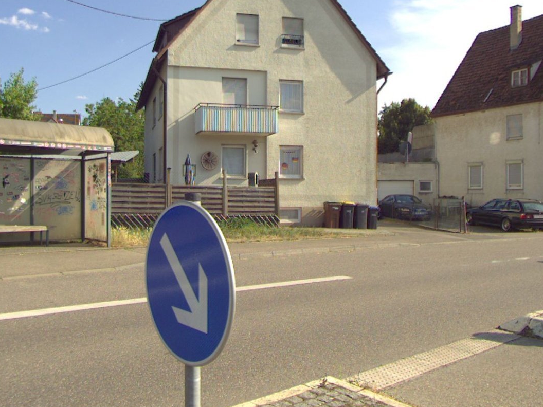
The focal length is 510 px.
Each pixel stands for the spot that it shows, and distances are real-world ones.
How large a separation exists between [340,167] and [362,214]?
2.13 m

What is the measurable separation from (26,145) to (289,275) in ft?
22.7

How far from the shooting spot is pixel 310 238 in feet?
47.1

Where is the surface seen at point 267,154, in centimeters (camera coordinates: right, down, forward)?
(-21, -199, 2144)

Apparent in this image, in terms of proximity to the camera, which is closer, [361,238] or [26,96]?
[361,238]

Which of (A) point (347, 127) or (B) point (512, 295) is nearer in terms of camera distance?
(B) point (512, 295)

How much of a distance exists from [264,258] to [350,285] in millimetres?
3042

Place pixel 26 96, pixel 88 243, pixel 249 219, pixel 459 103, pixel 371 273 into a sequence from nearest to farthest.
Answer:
pixel 371 273, pixel 88 243, pixel 249 219, pixel 26 96, pixel 459 103

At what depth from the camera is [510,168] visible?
31.3 m

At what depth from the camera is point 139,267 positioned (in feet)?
29.2

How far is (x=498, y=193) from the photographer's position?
26126mm

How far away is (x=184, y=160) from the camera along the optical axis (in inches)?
686

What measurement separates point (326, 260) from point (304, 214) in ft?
36.7

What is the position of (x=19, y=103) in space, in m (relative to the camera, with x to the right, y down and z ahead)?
(-14.77, -5.65, 27.98)

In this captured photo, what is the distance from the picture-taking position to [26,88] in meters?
29.1

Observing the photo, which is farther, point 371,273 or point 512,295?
point 371,273

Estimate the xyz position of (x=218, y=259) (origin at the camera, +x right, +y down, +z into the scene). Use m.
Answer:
(-1.11, 1.10, 10.35)

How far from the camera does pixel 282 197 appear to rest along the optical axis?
21655mm

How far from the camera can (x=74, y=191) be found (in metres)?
12.1

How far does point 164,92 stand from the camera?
65.7ft

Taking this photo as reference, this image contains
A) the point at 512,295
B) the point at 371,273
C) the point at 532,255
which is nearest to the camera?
the point at 512,295

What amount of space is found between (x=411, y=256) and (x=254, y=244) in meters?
3.54

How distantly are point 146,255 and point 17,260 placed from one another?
2385 mm
